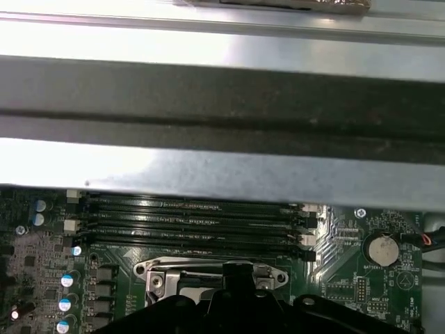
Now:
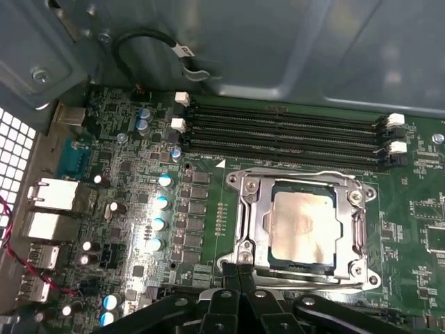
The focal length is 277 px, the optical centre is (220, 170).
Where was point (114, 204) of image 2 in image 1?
[15, 312]
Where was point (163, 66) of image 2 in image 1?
hidden
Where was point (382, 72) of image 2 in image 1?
hidden
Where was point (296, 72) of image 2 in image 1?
hidden
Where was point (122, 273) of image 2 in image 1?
out of view
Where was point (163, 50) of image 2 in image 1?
hidden
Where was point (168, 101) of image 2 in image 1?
hidden
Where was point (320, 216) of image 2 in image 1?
hidden
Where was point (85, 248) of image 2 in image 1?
out of view
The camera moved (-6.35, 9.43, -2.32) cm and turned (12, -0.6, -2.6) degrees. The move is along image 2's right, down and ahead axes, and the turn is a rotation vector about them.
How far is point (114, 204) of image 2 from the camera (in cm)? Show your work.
In image 1: (15, 312)
Lens distortion: small
With the camera's turn undone = (15, 312) rotated by (-12, 0.6, 2.6) degrees = (-18, 382)
Parallax in y = 382 - 204 = 178 px
Pixels from centre = 382 - 170 = 212 px
Depth = (focal length · move down - pixels from centre · move ahead) / parallax = (277 · 9.43 - 212 · (-2.32)) / 178 = (2612.11 - (-491.84)) / 178 = 3103.95 / 178 = 17.4 cm
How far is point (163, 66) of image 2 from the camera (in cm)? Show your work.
In image 1: hidden, so can't triangulate
Depth by eye ≈ 18.2 cm
